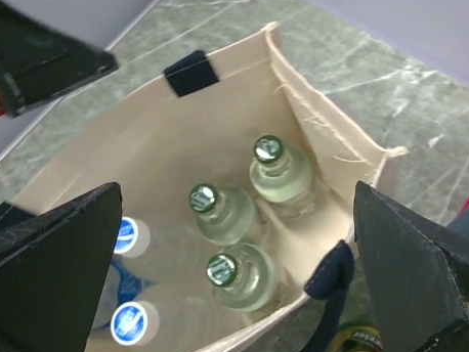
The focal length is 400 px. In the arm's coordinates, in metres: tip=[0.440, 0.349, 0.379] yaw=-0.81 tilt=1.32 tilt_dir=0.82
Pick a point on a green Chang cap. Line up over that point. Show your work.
Green Chang cap: at (204, 195)
Spot straight below the gripper: (322, 285)
Offset right in the picture ≈ -0.085 m
Offset up in the picture ≈ 0.063 m
Picture right, in the arm's axes = (cos(yaw), sin(yaw)) = (cos(-0.81), sin(-0.81)) = (0.689, -0.724)
Picture up, in the arm's axes = (-sin(yaw), cos(yaw)) = (0.724, 0.689)
Move = offset right * picture right + offset up * picture up = -0.085 * (0.689, -0.724) + 0.063 * (0.724, 0.689) = (-0.013, 0.105) m
Goal = tip + move = (0.440, 0.349) + (-0.013, 0.105) = (0.427, 0.454) m
Length of the move = sqrt((-0.013)^2 + 0.105^2) = 0.106 m
Lined up to begin with (within 0.02 m)? 0.106 >= 0.02, so no
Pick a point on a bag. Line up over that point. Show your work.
Bag: at (183, 131)
Spot straight below the gripper: (322, 285)
Offset right in the picture ≈ -0.100 m
Offset up in the picture ≈ 0.118 m
Picture right, in the arm's axes = (cos(yaw), sin(yaw)) = (cos(-0.81), sin(-0.81)) = (0.689, -0.724)
Picture up, in the arm's axes = (-sin(yaw), cos(yaw)) = (0.724, 0.689)
Move = offset right * picture right + offset up * picture up = -0.100 * (0.689, -0.724) + 0.118 * (0.724, 0.689) = (0.017, 0.154) m
Goal = tip + move = (0.440, 0.349) + (0.017, 0.154) = (0.457, 0.503) m
Length of the move = sqrt(0.017^2 + 0.154^2) = 0.155 m
Lined up to begin with (within 0.02 m)? 0.155 >= 0.02, so no
